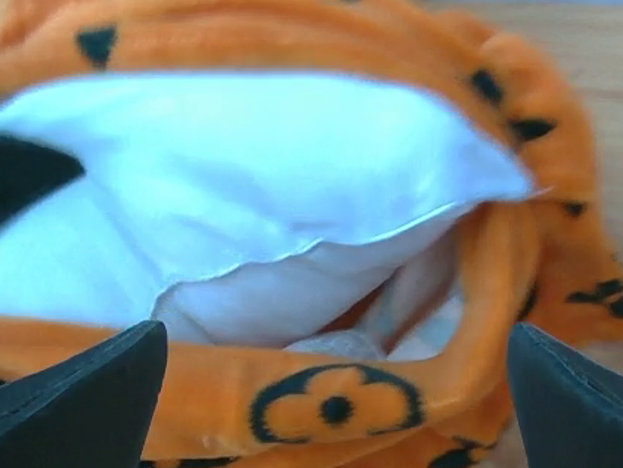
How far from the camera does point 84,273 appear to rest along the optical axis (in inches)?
9.61

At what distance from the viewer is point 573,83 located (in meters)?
0.508

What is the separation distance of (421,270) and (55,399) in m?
0.201

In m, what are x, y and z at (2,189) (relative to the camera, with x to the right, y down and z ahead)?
(-0.124, -0.017, 0.242)

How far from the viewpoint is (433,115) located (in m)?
0.212

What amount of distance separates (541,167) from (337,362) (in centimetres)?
11.7

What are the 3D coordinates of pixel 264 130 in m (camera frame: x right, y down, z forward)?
(-0.017, -0.038, 0.217)

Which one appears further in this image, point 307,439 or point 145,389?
point 307,439

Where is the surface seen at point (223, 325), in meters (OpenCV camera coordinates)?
(-0.038, 0.040, 0.254)

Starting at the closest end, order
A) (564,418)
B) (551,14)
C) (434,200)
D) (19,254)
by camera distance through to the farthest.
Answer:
1. (564,418)
2. (434,200)
3. (19,254)
4. (551,14)

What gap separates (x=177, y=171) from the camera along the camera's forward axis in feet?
0.746

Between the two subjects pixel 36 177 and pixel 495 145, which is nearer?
pixel 495 145

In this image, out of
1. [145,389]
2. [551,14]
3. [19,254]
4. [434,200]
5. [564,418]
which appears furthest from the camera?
[551,14]

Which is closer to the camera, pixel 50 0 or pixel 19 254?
pixel 19 254

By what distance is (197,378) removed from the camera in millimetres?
234

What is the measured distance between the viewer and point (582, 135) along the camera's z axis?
239mm

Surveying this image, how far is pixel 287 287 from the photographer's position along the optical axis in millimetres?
247

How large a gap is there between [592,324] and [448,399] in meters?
0.127

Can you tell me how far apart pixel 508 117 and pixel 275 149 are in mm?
99

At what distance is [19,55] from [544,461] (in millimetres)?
234

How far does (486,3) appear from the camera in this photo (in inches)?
24.67

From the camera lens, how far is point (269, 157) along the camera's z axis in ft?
0.713

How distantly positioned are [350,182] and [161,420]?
0.399 feet
